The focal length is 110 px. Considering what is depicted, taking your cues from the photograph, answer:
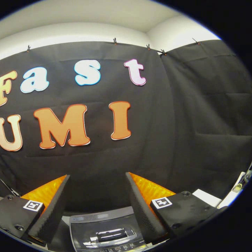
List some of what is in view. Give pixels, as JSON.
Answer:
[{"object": "white wall", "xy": [66, 33]}, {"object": "dark glossy lid", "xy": [105, 234]}, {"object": "thin cable", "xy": [250, 168]}, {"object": "small square marker tag", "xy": [33, 205]}]

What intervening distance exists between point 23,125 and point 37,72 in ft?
1.68

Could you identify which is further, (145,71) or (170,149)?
(170,149)

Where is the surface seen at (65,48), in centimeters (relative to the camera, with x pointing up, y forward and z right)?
(81.5, 68.7, -46.0)

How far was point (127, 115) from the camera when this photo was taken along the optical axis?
0.91m

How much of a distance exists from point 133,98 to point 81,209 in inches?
52.74

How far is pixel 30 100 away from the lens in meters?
0.61

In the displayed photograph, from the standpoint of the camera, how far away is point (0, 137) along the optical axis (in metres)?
0.51

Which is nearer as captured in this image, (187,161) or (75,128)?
(75,128)

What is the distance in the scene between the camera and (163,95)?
1051mm

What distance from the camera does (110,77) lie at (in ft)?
2.78

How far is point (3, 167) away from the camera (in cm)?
52.3

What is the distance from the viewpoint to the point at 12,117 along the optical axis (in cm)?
55.0

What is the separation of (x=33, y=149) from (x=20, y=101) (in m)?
0.46

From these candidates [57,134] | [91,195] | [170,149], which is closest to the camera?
[57,134]

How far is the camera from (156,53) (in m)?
1.04

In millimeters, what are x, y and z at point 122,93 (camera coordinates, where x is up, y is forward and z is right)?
(296, 889, -17)

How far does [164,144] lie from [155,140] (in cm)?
12.8
